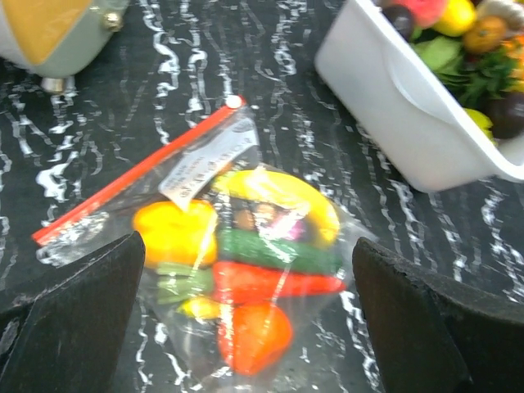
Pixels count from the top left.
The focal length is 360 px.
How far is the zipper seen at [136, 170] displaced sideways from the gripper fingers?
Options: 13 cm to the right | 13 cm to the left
13 cm to the left
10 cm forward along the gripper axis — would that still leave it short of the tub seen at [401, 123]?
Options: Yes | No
Yes
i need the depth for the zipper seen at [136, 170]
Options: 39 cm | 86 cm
39 cm
